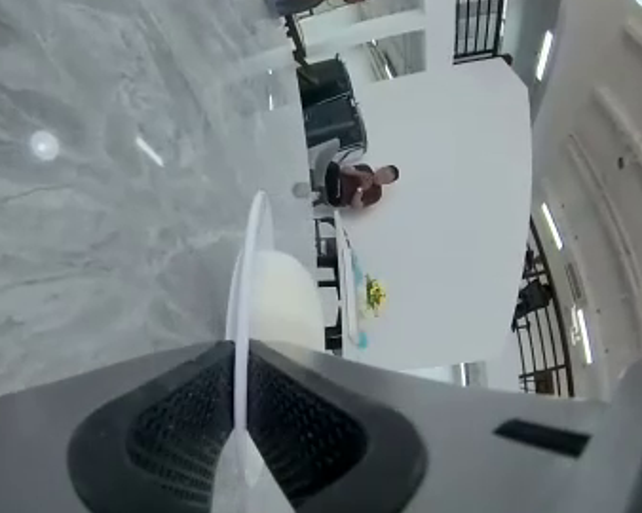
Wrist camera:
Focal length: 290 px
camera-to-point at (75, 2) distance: 0.06 metres
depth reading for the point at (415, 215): 3.24 metres
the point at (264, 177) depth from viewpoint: 0.33 metres
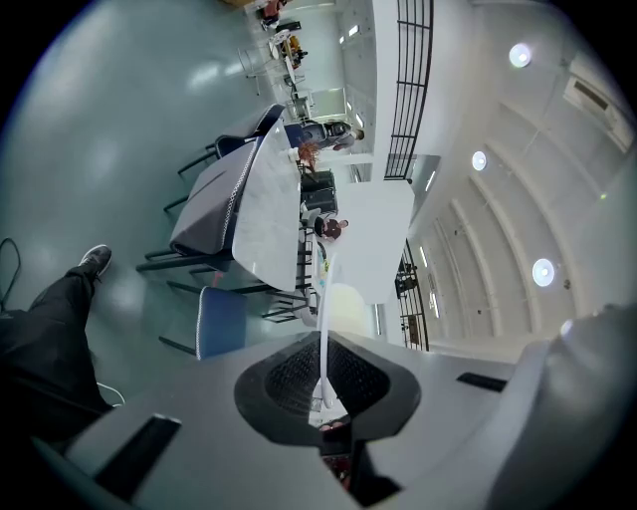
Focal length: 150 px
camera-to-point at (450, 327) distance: 4.85 metres
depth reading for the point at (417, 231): 6.91 metres
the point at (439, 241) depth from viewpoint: 5.86 metres
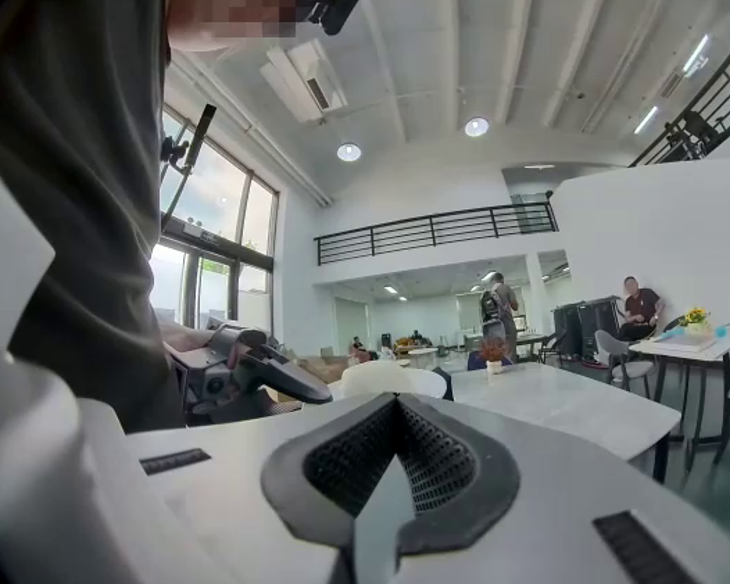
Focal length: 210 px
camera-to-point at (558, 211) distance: 3.34 metres
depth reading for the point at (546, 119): 3.43 metres
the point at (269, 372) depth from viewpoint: 0.21 metres
